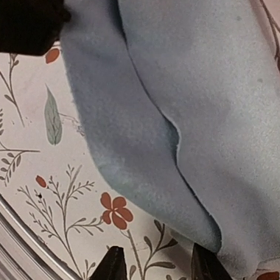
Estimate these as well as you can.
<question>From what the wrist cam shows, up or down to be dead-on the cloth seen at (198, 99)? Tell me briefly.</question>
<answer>Shift up.</answer>
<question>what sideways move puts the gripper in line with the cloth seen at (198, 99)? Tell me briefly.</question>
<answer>Best guess: 0.6 inches to the right.</answer>
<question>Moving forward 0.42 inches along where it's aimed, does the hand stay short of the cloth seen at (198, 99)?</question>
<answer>yes</answer>
